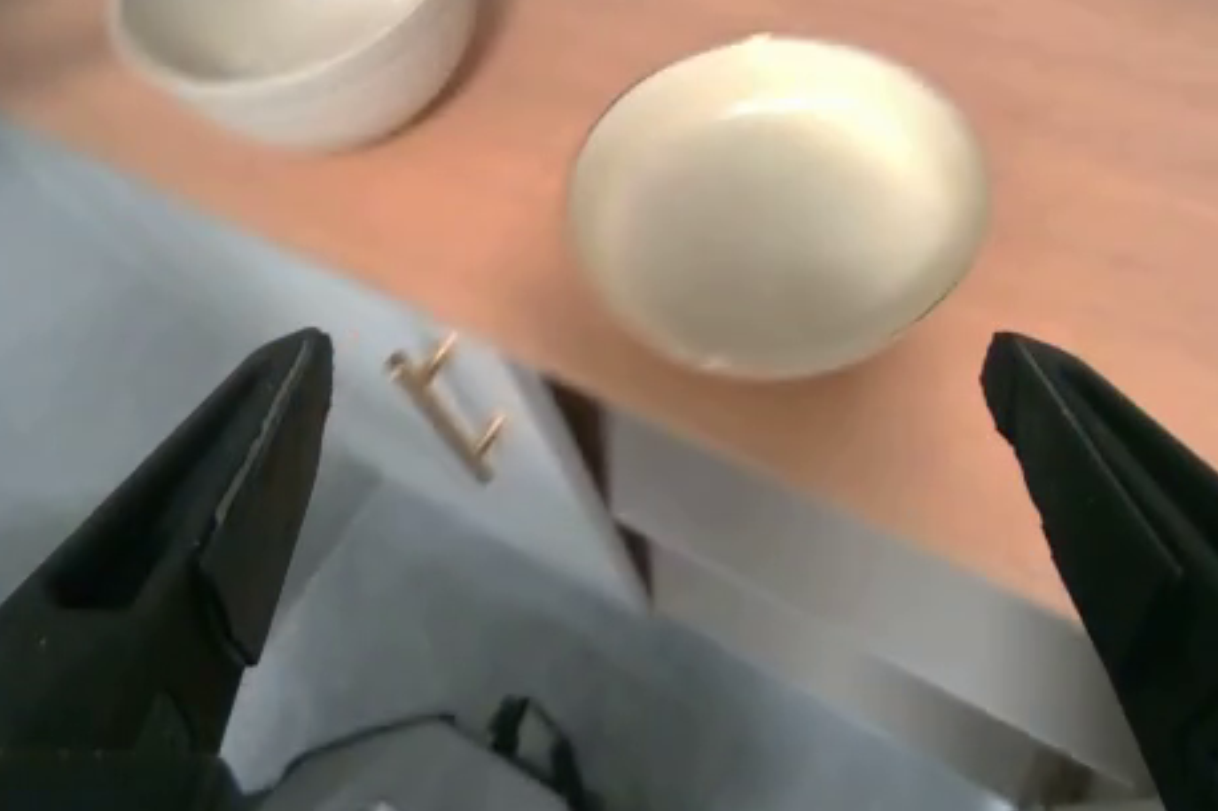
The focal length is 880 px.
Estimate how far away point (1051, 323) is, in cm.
26.6
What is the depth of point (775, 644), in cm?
87.0
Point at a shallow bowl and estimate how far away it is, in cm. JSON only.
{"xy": [777, 200], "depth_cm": 29.9}
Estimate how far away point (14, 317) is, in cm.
65.4
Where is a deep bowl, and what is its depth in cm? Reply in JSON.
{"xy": [299, 9], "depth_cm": 38.8}
